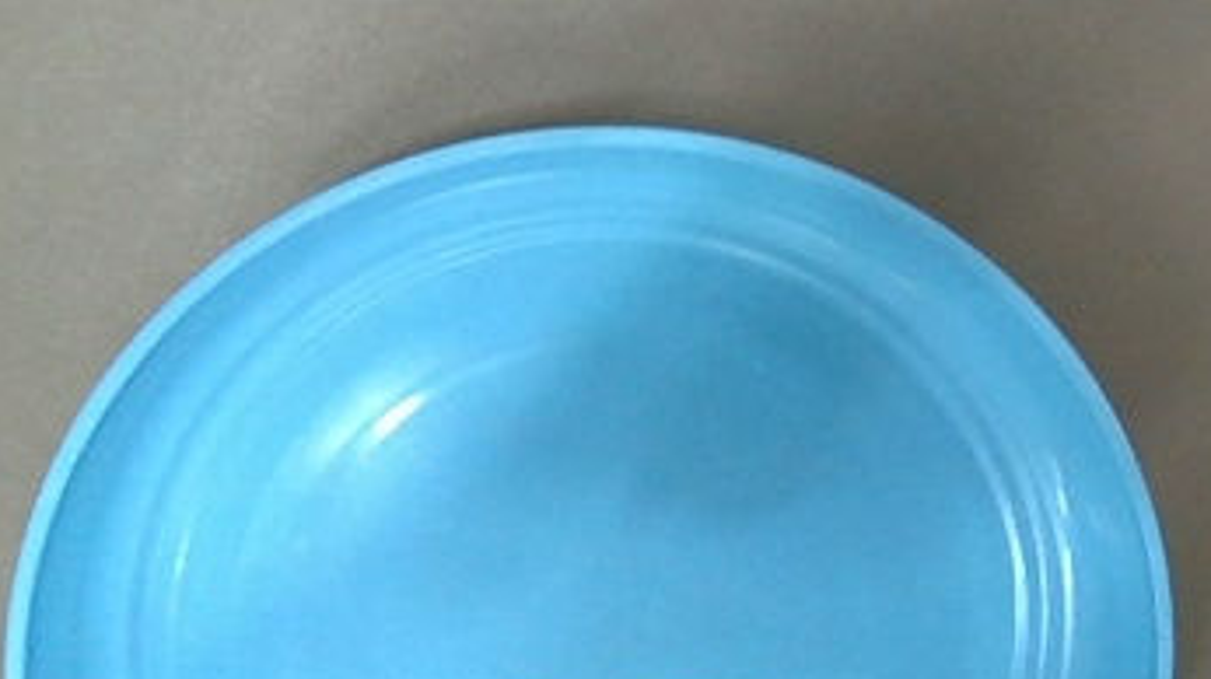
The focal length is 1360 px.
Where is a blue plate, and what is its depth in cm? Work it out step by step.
Position in the image: (600, 414)
Endpoints: (28, 528), (1152, 523)
Span in pixels = √((1152 − 28)² + (528 − 523)²) = 1124 px
Physical span ≈ 18.7 cm
Distance from the camera = focal length × physical span ÷ span in pixels = 1360 × 18.7 ÷ 1124 = 22.6 cm
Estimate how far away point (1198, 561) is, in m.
0.259
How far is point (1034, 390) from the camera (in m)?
0.232
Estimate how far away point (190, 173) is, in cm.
23.1
